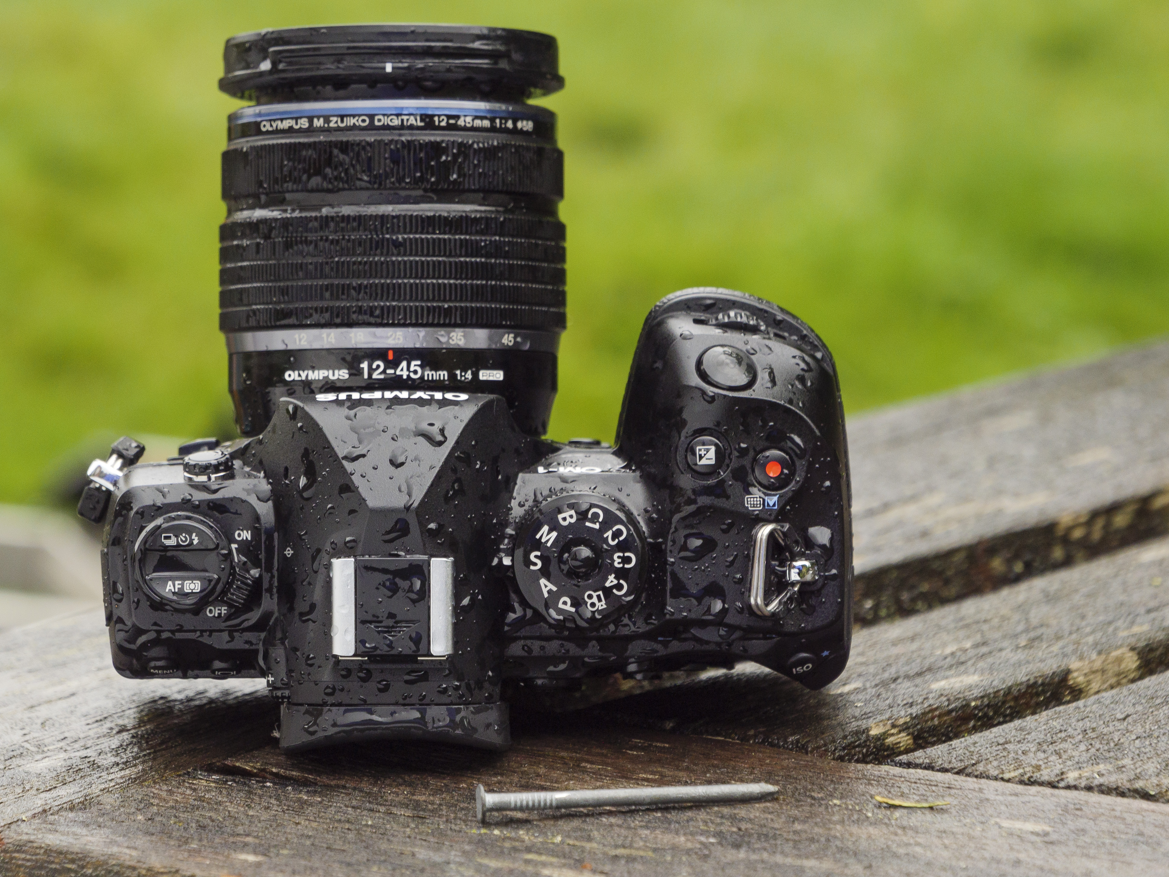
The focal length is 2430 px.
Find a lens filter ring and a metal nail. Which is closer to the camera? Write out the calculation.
Lens filter ring: at (392, 61), depth ≈ 45.0 cm
Metal nail: at (618, 798), depth ≈ 40.2 cm
Comparison: 40.2 < 45.0
Closer to the camera: metal nail
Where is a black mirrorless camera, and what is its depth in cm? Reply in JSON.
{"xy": [448, 424], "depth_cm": 43.9}
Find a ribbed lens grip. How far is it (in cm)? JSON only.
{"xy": [392, 271], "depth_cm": 45.3}
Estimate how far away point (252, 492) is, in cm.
43.9
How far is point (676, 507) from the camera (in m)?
0.441
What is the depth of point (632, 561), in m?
0.434
